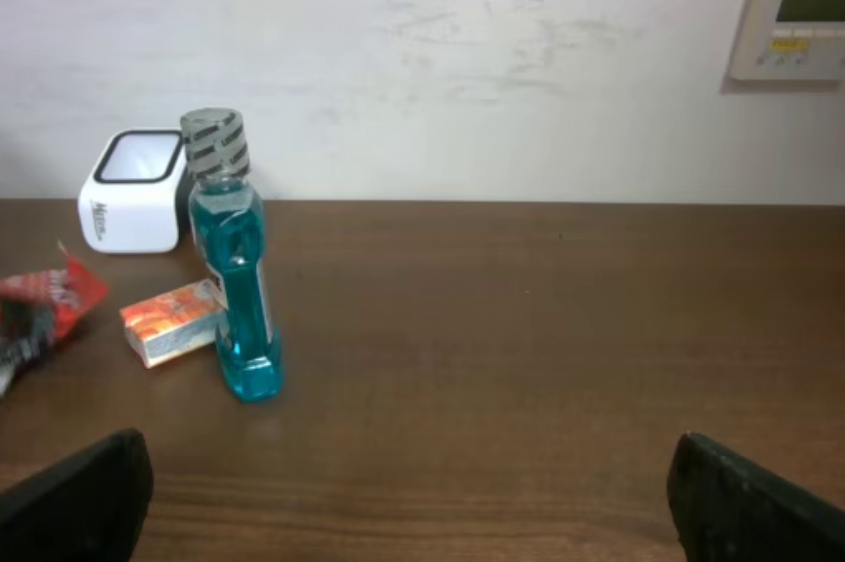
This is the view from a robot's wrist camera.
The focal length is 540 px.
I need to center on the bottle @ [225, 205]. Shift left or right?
Left
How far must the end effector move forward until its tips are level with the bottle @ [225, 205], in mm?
Roughly 193 mm
